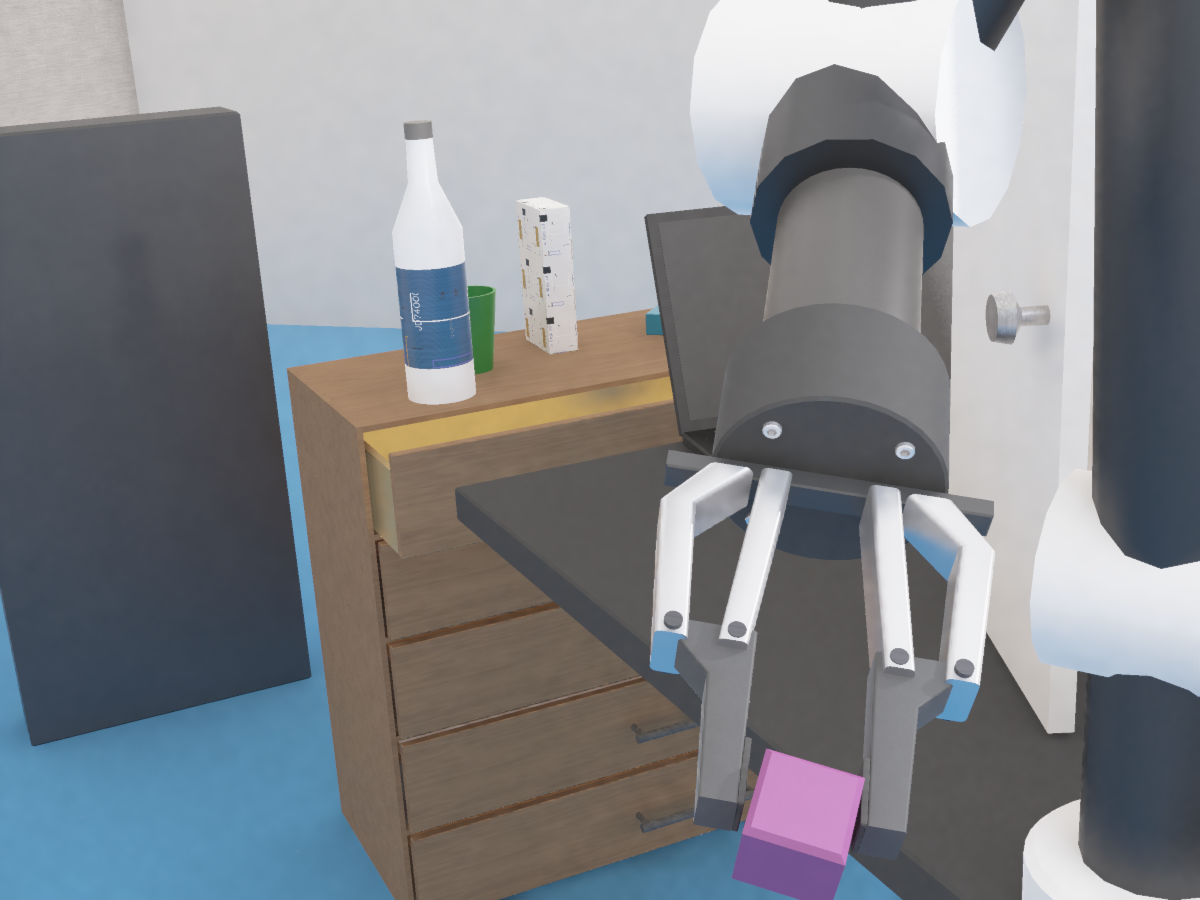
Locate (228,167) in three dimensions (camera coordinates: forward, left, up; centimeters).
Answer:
(215.7, 53.0, 40.3)

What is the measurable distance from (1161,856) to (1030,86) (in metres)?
0.383

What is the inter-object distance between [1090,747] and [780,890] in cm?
33.4

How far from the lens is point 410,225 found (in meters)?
1.605

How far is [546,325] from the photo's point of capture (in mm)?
1830

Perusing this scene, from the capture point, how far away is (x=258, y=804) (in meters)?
2.066

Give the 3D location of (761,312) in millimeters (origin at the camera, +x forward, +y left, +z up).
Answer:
(1330, -142, 121)

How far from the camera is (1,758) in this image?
222.9cm

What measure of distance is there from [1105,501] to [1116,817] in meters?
0.134

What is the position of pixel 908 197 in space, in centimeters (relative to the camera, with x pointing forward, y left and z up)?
(45.9, -9.4, 7.7)

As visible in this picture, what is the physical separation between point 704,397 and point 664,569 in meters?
0.952

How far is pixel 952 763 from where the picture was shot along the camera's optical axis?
783 millimetres

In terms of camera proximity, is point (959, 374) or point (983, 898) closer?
point (983, 898)

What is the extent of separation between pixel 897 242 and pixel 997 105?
0.337 feet

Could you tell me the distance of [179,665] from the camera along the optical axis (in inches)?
91.33

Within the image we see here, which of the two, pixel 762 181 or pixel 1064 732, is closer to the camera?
pixel 762 181

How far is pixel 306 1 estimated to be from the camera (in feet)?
14.686

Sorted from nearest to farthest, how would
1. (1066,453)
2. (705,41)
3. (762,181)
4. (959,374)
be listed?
(762,181) → (705,41) → (1066,453) → (959,374)

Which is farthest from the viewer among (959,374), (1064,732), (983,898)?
(959,374)

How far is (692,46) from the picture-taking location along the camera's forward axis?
13.565 ft

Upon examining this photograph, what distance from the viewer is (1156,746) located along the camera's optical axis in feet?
1.933

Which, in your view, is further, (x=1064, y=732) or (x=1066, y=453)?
(x=1064, y=732)

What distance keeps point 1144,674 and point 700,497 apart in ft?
0.925
